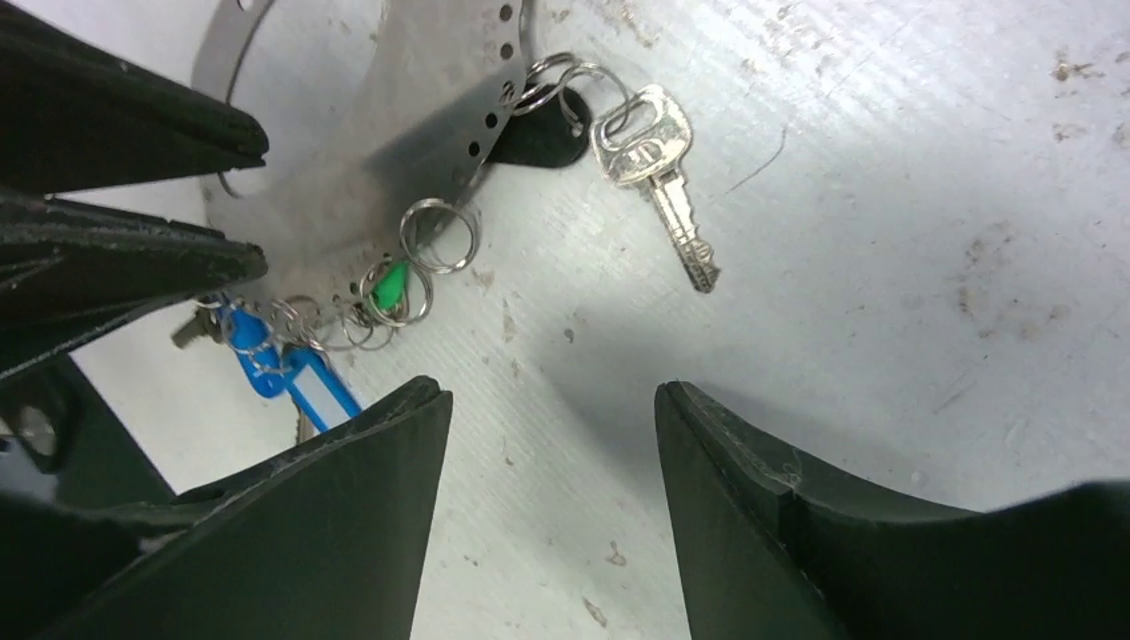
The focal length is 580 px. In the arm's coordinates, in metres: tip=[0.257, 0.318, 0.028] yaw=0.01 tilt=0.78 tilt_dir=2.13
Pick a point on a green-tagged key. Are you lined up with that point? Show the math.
Green-tagged key: at (389, 287)
Where the gripper would land, going straight down: (585, 366)
Error right in the picture ≈ -0.070 m
Error up in the picture ≈ 0.018 m
Picture right, in the arm's axes = (cos(yaw), sin(yaw)) = (cos(0.01), sin(0.01)) = (1.000, 0.010)
Picture up, in the arm's axes = (-sin(yaw), cos(yaw)) = (-0.010, 1.000)
Move = error right * picture right + error up * picture up = -0.070 * (1.000, 0.010) + 0.018 * (-0.010, 1.000) = (-0.070, 0.017) m
Target = tip + move = (0.257, 0.318) + (-0.070, 0.017) = (0.187, 0.335) m
Distance to move = sqrt((-0.070)^2 + 0.017^2) = 0.072 m
Lined up (within 0.02 m)? 0.072 >= 0.02, so no
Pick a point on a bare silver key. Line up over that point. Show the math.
Bare silver key: at (637, 159)
Where the gripper would land, going straight down: (585, 366)
Error right in the picture ≈ 0.016 m
Error up in the picture ≈ 0.058 m
Picture right, in the arm's axes = (cos(yaw), sin(yaw)) = (cos(0.01), sin(0.01)) = (1.000, 0.010)
Picture up, in the arm's axes = (-sin(yaw), cos(yaw)) = (-0.010, 1.000)
Move = error right * picture right + error up * picture up = 0.016 * (1.000, 0.010) + 0.058 * (-0.010, 1.000) = (0.015, 0.058) m
Target = tip + move = (0.257, 0.318) + (0.015, 0.058) = (0.272, 0.376) m
Distance to move = sqrt(0.015^2 + 0.058^2) = 0.060 m
Lined up already (within 0.02 m)? 0.060 >= 0.02, so no
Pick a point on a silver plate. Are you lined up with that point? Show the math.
Silver plate: at (405, 150)
Where the gripper would land, going straight down: (585, 366)
Error right in the picture ≈ -0.061 m
Error up in the picture ≈ 0.062 m
Picture right, in the arm's axes = (cos(yaw), sin(yaw)) = (cos(0.01), sin(0.01)) = (1.000, 0.010)
Picture up, in the arm's axes = (-sin(yaw), cos(yaw)) = (-0.010, 1.000)
Move = error right * picture right + error up * picture up = -0.061 * (1.000, 0.010) + 0.062 * (-0.010, 1.000) = (-0.062, 0.061) m
Target = tip + move = (0.257, 0.318) + (-0.062, 0.061) = (0.195, 0.379) m
Distance to move = sqrt((-0.062)^2 + 0.061^2) = 0.087 m
Lined up (within 0.02 m)? 0.087 >= 0.02, so no
